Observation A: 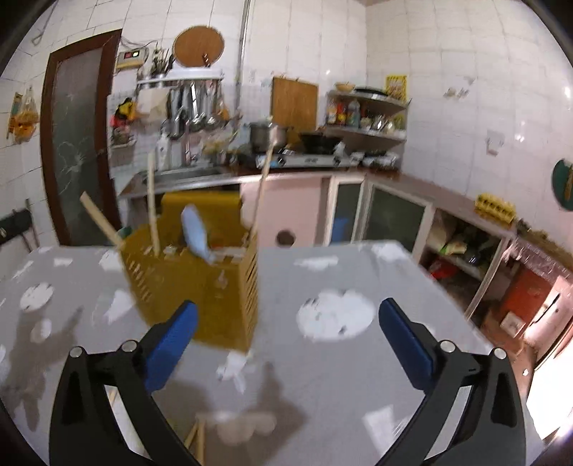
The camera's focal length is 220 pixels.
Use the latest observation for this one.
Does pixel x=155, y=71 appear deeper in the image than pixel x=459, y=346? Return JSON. {"estimate": true}
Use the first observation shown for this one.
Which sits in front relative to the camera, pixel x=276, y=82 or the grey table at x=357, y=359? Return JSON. {"estimate": "grey table at x=357, y=359"}
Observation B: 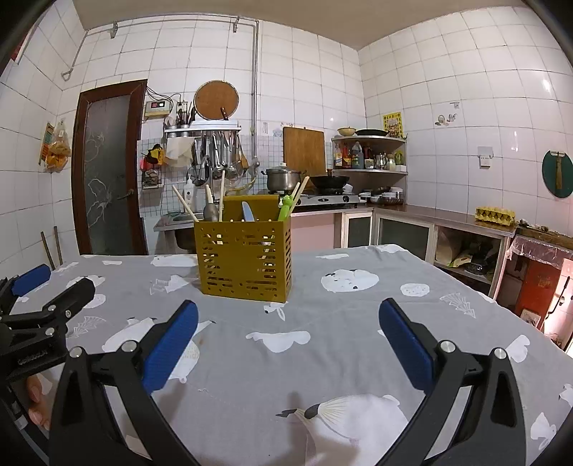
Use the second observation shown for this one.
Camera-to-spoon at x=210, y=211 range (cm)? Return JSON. {"estimate_cm": 38.2}
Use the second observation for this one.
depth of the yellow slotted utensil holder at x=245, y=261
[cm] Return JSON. {"estimate_cm": 33.7}
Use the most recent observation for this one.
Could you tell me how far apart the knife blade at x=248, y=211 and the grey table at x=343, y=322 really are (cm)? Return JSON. {"estimate_cm": 24.0}
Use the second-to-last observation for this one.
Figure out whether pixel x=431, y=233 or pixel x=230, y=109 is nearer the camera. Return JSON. {"estimate": "pixel x=431, y=233"}
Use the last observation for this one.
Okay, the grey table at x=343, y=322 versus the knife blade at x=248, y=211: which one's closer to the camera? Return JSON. {"estimate": "grey table"}
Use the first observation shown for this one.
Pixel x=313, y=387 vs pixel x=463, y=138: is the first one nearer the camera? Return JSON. {"estimate": true}
